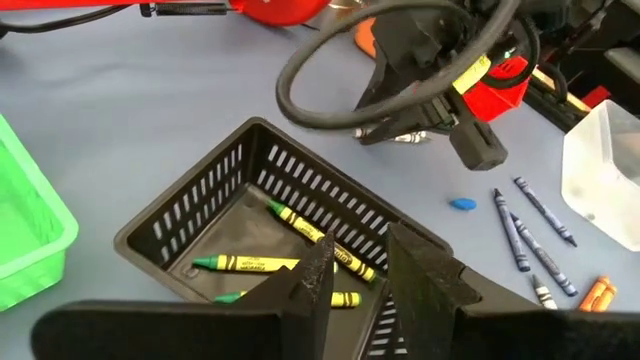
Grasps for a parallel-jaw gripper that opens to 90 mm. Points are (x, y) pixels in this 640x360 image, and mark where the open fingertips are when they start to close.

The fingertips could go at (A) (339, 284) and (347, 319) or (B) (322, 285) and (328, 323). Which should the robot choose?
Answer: A

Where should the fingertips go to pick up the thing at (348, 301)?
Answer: [[346, 284], [352, 318]]

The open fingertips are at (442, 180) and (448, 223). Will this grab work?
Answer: No

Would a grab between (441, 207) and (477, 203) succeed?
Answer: No

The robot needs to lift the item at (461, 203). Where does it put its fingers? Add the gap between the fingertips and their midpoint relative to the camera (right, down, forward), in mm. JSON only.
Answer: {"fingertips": [[456, 192], [465, 220]], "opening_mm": 31, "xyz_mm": [134, 22, 313]}

